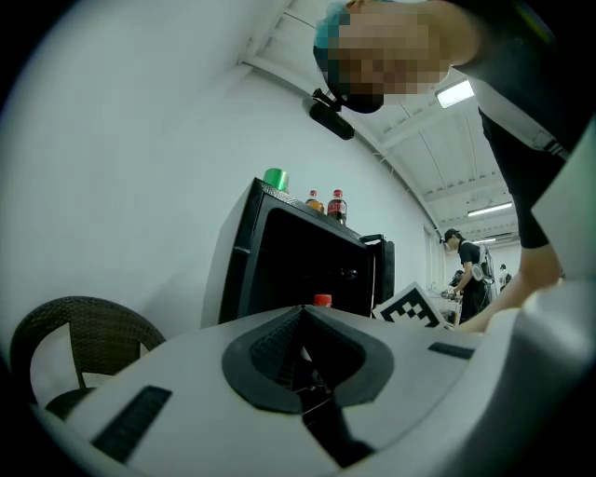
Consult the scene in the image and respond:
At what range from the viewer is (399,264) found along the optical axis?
1.680 m

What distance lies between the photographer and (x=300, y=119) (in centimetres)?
115.2

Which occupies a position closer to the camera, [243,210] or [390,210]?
[243,210]

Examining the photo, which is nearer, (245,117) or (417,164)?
(245,117)

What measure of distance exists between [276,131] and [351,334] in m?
1.303

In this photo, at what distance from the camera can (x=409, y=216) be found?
222.1cm

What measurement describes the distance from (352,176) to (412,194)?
2147mm

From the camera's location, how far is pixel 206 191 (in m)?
0.674

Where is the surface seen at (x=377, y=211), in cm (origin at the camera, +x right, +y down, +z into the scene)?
(93.7, -30.0, 155.5)

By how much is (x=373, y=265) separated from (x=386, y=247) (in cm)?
6.1

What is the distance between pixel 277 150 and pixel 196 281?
39.93 inches

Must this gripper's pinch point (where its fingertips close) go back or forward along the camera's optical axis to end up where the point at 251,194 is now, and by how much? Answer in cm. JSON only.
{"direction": "forward", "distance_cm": 8.3}

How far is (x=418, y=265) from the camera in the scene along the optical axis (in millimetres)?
2191

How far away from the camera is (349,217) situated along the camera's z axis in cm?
125.8

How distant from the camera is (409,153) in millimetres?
1754

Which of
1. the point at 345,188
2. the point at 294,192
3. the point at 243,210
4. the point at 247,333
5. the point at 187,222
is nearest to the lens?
the point at 247,333

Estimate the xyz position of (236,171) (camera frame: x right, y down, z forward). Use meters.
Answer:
(-0.392, -0.395, 0.780)

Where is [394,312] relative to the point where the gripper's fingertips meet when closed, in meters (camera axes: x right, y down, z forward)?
(0.097, 0.032, 0.018)

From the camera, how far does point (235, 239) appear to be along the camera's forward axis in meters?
0.171

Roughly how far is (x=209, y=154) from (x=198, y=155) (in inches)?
2.66

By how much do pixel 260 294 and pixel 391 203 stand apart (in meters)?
2.127

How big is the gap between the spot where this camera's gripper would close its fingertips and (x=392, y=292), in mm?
348

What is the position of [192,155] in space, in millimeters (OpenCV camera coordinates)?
(-628, -473, 636)

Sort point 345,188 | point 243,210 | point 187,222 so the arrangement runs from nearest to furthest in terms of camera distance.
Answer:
point 243,210 < point 187,222 < point 345,188

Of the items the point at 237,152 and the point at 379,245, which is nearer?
the point at 379,245

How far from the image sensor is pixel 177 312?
1.663 feet

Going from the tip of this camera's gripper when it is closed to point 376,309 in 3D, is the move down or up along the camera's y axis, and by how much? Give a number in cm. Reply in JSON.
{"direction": "down", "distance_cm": 3.2}
